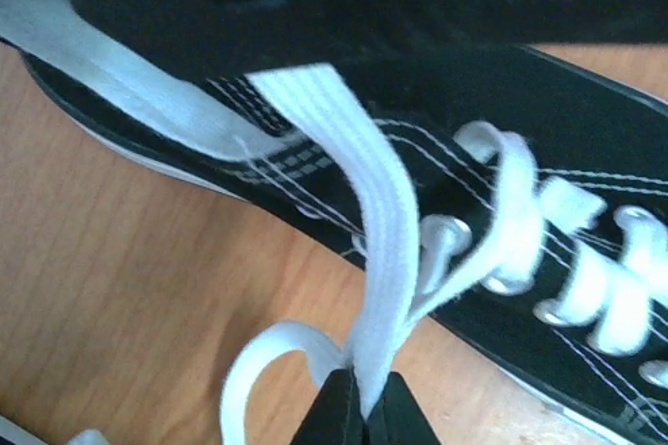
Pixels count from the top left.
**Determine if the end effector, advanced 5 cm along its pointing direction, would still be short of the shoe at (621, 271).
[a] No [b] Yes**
a

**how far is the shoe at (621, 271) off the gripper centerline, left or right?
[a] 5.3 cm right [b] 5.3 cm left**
a

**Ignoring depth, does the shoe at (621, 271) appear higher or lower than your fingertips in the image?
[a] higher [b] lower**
a

